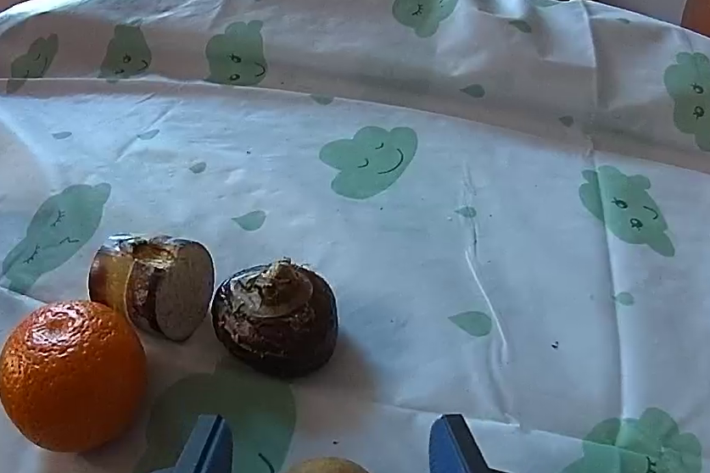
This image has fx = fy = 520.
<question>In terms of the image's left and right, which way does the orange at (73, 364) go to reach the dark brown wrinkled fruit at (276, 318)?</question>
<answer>Right.</answer>
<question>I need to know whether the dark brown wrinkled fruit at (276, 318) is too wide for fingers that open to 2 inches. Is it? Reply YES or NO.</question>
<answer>NO.</answer>
